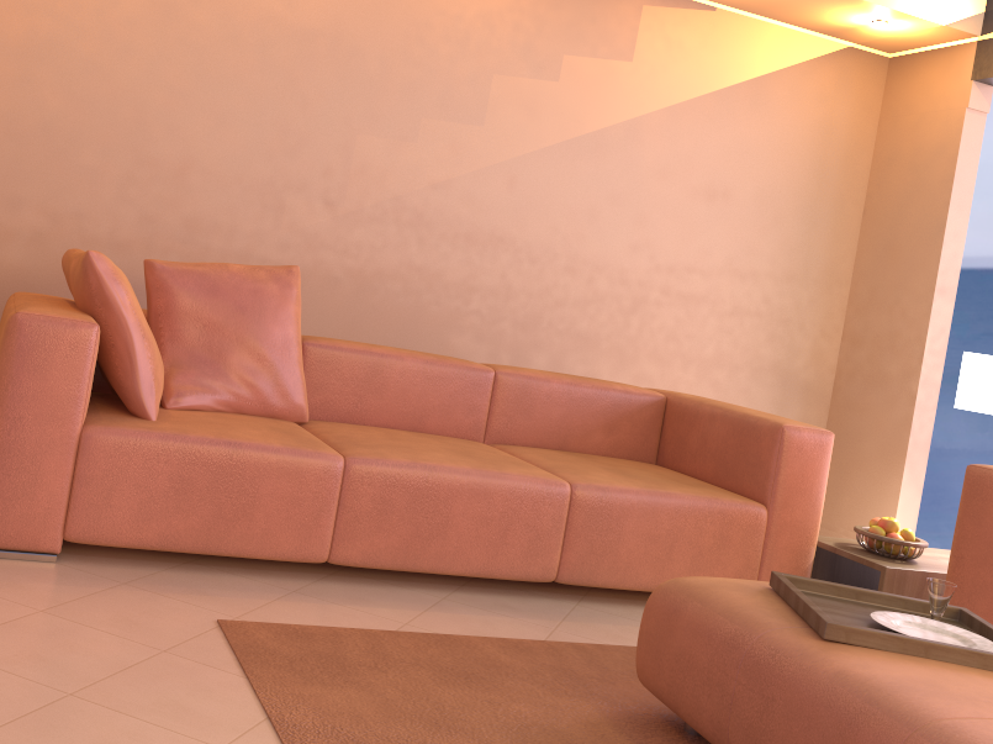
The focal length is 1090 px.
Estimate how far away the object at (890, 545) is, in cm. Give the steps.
Edge pixels: (853, 529), (927, 545)
True size ≈ 26.3 cm
Apparent size = √((927 − 853)² + (545 − 529)²) = 76 px
Distance from the camera = focal length × true size / apparent size = 1090 × 26.3 / 76 = 377.2 cm
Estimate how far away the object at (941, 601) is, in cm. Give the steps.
Edge pixels: (941, 577), (941, 620)
True size ≈ 9.4 cm
Apparent size = 620 − 577 = 43 px
Distance from the camera = focal length × true size / apparent size = 1090 × 9.4 / 43 = 238.3 cm
